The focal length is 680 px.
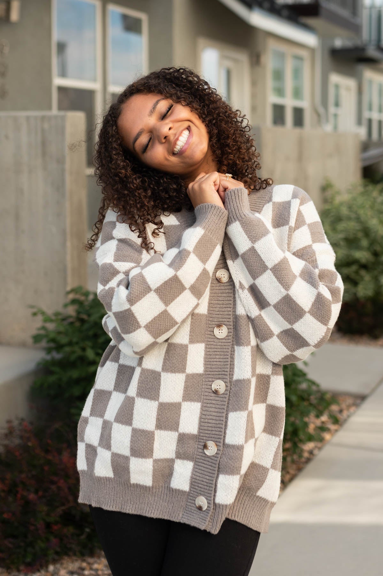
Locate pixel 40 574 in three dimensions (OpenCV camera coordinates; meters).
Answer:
(-0.63, 1.19, 2.82)

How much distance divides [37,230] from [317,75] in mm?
11622

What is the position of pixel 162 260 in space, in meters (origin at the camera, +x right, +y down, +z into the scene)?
(-0.07, -0.07, 1.64)

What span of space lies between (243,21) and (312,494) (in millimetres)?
9455

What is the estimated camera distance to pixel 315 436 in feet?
12.3

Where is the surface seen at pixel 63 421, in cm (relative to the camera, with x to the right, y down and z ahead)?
(-65, 68, 345)

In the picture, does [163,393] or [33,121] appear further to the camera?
[33,121]

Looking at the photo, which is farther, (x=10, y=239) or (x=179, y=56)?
(x=179, y=56)

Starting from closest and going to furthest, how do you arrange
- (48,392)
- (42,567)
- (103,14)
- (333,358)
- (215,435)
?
(215,435)
(42,567)
(48,392)
(333,358)
(103,14)

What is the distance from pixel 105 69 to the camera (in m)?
8.48

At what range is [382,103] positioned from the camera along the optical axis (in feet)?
66.3

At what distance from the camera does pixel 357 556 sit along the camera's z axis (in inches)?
113

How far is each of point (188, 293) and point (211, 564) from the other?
649 mm

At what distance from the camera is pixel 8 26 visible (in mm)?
7406

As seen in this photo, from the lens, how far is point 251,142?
1.98 metres

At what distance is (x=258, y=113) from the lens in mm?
11859

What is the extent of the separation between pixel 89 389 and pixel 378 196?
5337 millimetres

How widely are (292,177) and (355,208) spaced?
759mm

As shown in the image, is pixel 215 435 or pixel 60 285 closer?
pixel 215 435

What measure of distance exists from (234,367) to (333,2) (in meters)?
14.6

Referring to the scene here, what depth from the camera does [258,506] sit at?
65.2 inches

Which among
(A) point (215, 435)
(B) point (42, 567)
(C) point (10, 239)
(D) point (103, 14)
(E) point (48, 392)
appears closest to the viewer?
(A) point (215, 435)

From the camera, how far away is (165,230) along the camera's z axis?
69.7 inches
